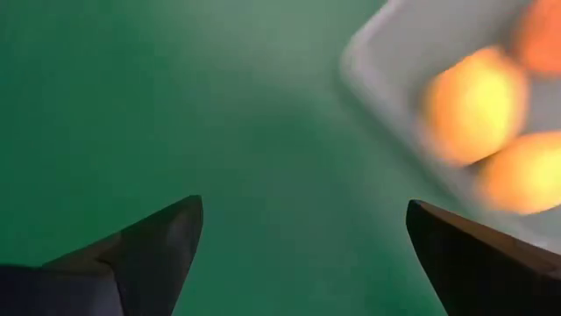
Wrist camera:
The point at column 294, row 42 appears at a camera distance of 21.2 cm.
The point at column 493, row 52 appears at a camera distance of 20.5 cm.
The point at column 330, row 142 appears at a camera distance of 22.5 cm.
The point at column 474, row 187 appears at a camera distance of 21.5 cm.
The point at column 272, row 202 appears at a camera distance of 23.7 cm.
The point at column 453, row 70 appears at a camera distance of 18.0 cm.
